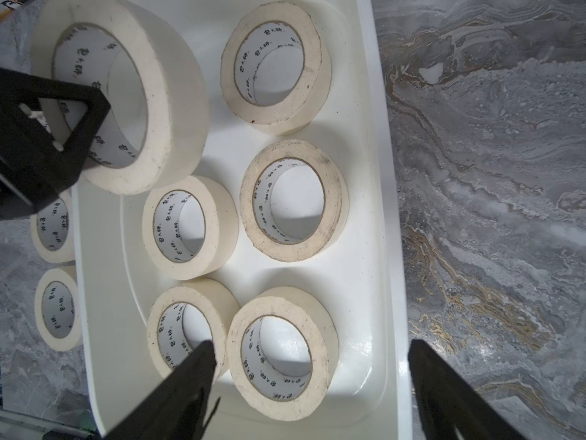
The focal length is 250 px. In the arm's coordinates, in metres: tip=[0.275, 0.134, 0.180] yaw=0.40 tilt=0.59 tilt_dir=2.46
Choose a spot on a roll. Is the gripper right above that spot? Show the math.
Roll: at (278, 25)
Spot straight below the gripper: (364, 275)
Offset right in the image ≈ -0.081 m
Offset up in the image ≈ 0.243 m
Image right, in the arm's axes = (cos(yaw), sin(yaw)) = (cos(0.40), sin(0.40)) = (0.921, 0.389)
Image up, in the arm's axes = (-sin(yaw), cos(yaw)) = (-0.389, 0.921)
Move = offset right × image right + offset up × image up = -0.081 × (0.921, 0.389) + 0.243 × (-0.389, 0.921) = (-0.169, 0.192) m
Goal = tip + move = (0.275, 0.134) + (-0.169, 0.192) = (0.106, 0.326) m
Length of the move = √((-0.169)² + 0.192²) = 0.256 m
Lined up (within 0.02 m)? 0.256 ≥ 0.02, so no
